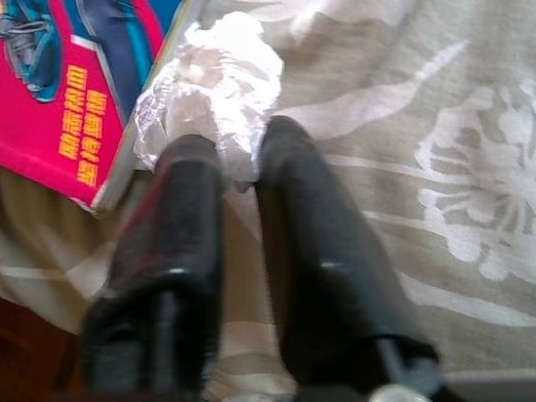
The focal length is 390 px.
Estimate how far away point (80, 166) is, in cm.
13.0
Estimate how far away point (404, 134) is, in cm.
10.8
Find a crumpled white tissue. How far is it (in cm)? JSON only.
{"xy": [208, 91], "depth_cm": 10.6}
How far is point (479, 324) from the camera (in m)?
0.105
